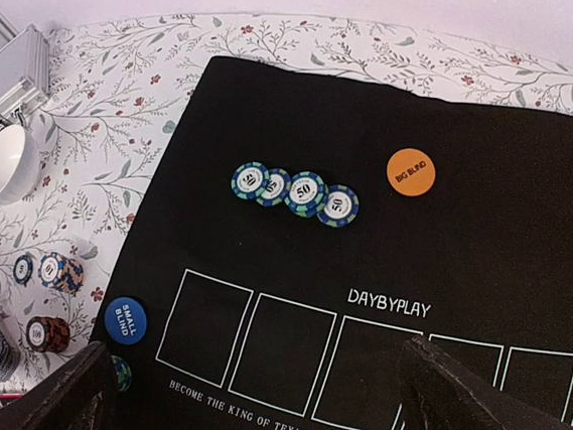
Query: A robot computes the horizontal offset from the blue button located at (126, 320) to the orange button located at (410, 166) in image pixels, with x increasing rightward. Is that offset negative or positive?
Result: positive
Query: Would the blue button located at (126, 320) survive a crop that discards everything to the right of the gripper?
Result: yes
